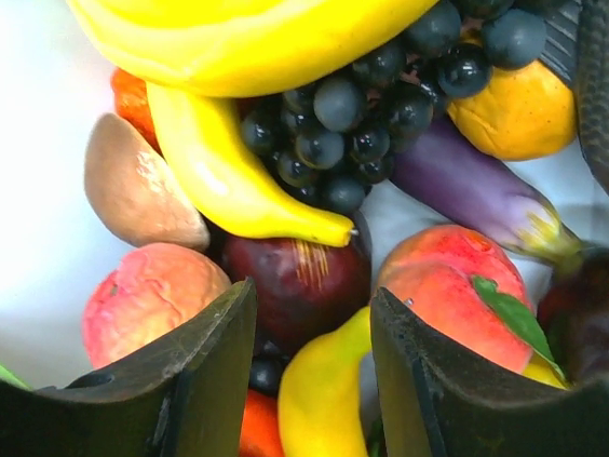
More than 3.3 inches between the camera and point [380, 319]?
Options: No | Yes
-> Yes
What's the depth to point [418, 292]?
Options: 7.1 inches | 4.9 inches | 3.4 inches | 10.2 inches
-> 7.1 inches
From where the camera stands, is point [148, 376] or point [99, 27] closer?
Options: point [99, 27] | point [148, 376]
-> point [148, 376]
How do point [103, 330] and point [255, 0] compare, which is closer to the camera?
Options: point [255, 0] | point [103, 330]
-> point [255, 0]
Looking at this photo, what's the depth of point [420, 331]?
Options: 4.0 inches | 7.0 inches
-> 4.0 inches
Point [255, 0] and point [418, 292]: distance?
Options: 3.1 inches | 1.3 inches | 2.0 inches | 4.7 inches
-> 4.7 inches
